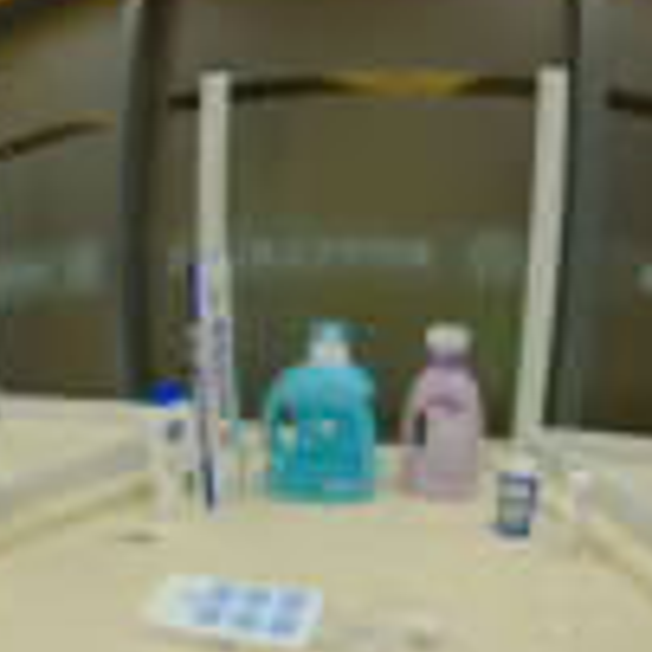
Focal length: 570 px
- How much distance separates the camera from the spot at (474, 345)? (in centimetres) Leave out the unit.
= 115.8
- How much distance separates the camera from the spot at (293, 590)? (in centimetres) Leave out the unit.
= 58.9
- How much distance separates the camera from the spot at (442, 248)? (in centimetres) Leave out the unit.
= 114.2
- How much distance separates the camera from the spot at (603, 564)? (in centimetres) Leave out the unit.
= 65.0
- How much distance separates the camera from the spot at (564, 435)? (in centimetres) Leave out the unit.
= 94.1
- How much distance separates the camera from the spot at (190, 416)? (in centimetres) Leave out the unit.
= 82.7
